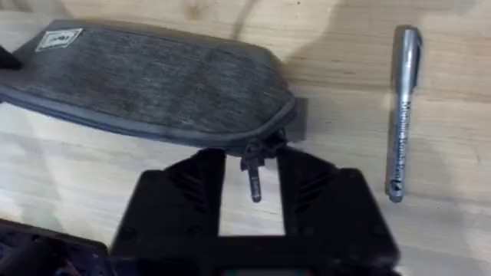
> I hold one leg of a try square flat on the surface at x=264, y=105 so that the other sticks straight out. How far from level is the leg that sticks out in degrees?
36°
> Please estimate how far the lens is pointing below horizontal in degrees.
61°
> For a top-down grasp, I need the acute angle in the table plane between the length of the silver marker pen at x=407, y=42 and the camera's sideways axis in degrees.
82°
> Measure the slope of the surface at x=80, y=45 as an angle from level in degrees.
59°
